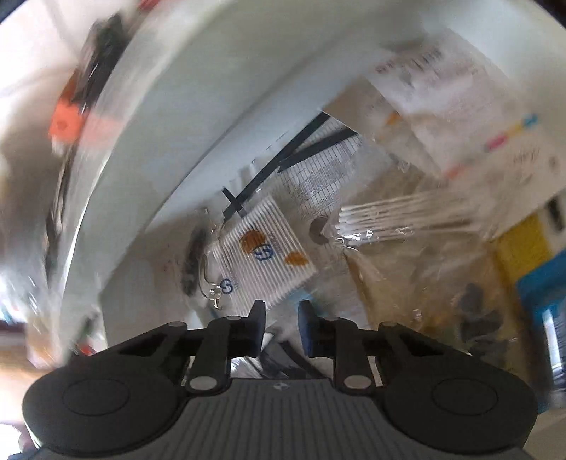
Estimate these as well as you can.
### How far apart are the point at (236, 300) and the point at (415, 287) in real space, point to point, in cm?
That's roughly 12.4 cm.

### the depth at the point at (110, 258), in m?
Maybe 0.116 m.

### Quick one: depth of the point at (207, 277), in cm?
Around 21.6 cm.

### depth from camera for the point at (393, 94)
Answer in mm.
123 mm.

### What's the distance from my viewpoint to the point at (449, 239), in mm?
Roughly 101 mm.

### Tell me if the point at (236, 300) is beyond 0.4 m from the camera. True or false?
false

